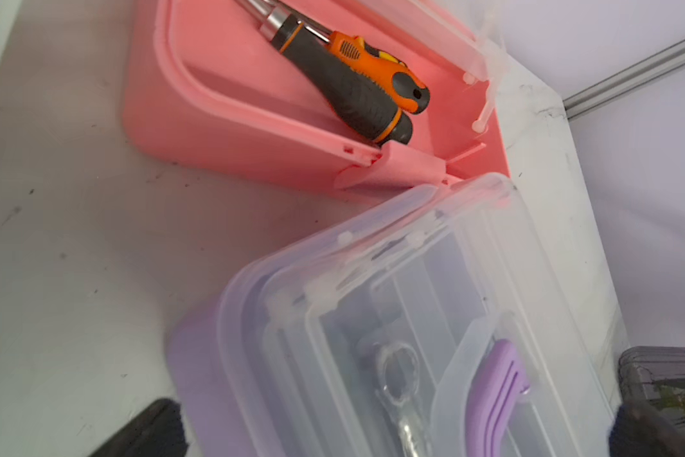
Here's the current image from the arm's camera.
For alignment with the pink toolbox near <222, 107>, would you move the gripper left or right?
left
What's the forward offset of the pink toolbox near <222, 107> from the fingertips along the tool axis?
10.7 centimetres
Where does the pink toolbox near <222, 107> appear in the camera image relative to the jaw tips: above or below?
above
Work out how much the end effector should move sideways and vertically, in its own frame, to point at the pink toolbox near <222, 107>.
7.4 centimetres to the left, then 3.3 centimetres up
